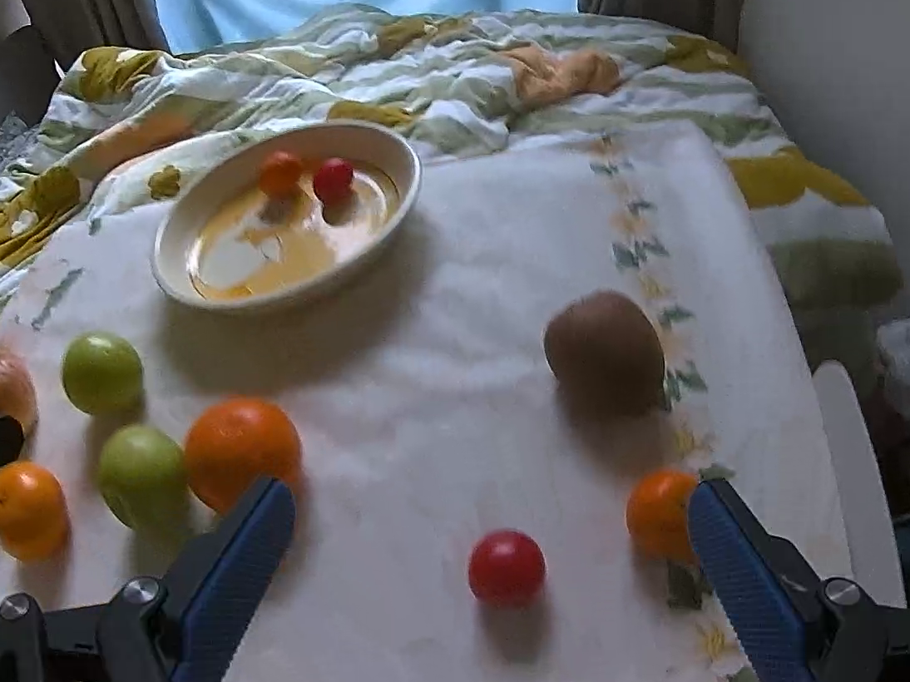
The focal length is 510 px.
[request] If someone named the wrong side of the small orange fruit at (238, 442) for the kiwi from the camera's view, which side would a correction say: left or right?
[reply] Right.
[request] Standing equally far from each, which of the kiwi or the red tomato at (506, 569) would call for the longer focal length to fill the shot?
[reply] The red tomato.
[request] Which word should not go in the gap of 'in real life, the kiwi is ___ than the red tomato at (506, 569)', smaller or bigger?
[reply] Smaller.
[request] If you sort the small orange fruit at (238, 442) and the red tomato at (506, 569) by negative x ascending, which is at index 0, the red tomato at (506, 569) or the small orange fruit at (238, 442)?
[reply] The red tomato.
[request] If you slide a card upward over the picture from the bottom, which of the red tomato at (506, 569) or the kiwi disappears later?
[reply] The kiwi.
